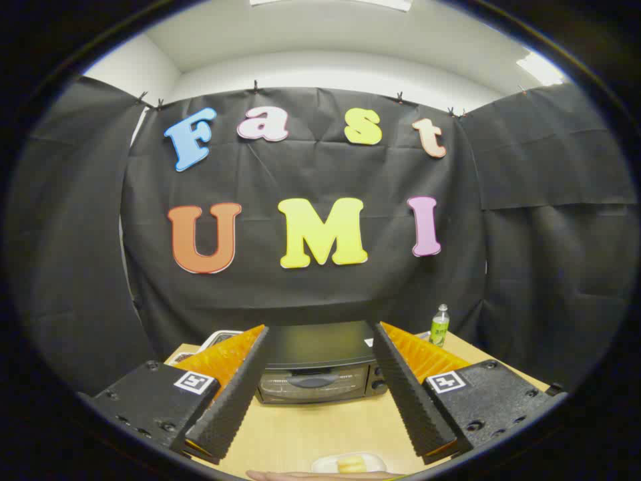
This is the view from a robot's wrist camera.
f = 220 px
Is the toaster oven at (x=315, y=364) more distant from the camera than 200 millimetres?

yes

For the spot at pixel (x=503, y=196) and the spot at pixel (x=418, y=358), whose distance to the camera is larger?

the spot at pixel (x=503, y=196)

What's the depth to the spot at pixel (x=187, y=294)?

732 millimetres

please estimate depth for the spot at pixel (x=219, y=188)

804 millimetres

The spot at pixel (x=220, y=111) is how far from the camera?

824 millimetres

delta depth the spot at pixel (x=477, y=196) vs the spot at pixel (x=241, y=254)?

155 millimetres

